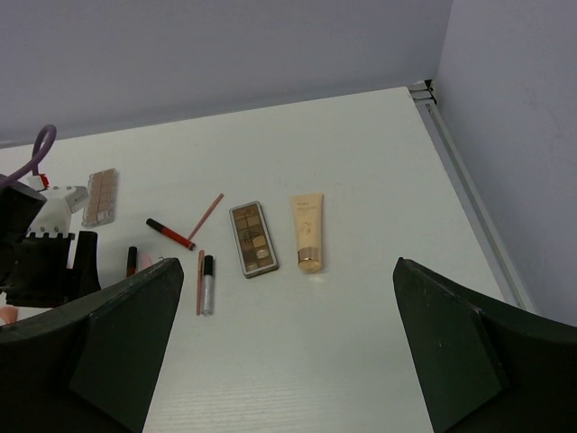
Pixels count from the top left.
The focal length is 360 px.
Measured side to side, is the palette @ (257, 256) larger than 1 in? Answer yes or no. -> Yes.
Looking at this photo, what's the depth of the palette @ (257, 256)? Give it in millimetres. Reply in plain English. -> Along the camera's viewing axis, the palette @ (257, 256) is 524 mm out.
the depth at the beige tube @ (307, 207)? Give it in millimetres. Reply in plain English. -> Seen from the camera, the beige tube @ (307, 207) lies at a depth of 555 mm.
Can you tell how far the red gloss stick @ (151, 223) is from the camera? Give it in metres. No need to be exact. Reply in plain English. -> The distance between the lens and the red gloss stick @ (151, 223) is 0.59 m.
